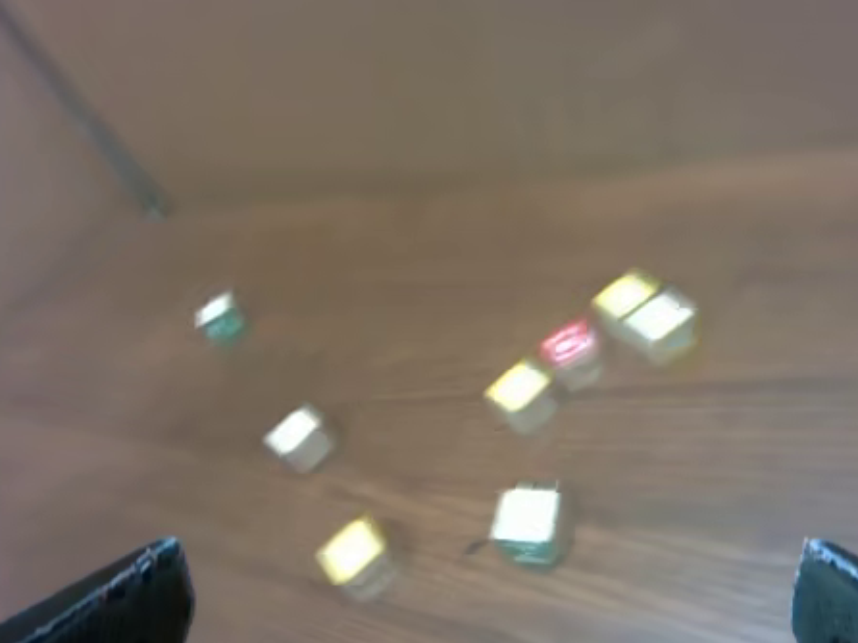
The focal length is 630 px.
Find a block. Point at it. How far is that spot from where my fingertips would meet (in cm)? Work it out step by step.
Where the fingertips would meet: at (488, 573), depth ≈ 9.5 cm
Block: at (299, 443), depth ≈ 45.1 cm
Forward = object depth - fingertip depth = 45.1 - 9.5 = 35.6 cm
Right of the fingertips ≈ -13.7 cm
Down from the fingertips ≈ 3.7 cm
Total distance = √(forward² + right² + down²) = √(35.6² + (-13.7)² + 3.7²) = 38.3 cm
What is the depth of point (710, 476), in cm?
35.7
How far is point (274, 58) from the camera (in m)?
0.69
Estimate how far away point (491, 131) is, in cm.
64.9
